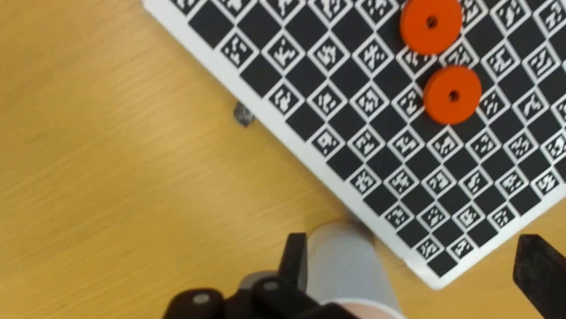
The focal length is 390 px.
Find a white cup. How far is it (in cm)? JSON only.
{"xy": [348, 282], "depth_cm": 23.2}
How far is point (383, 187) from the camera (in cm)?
28.5
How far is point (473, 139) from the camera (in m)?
0.28
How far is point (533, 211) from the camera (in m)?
0.30
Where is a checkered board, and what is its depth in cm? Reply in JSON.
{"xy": [445, 186], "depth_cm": 29.0}
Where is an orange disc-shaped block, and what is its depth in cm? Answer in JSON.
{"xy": [452, 93], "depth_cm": 25.8}
